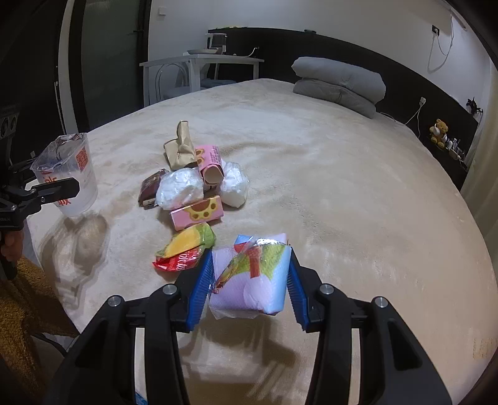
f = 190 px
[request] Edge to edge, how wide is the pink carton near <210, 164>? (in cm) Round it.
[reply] 3 cm
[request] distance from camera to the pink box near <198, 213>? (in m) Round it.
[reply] 0.21 m
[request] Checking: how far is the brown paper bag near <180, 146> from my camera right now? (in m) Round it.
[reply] 0.29 m
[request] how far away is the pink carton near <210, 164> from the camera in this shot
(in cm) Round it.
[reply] 23 cm
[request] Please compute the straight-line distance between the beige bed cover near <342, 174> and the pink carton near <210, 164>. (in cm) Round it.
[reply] 26 cm
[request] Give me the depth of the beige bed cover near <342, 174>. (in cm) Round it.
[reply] 34 cm
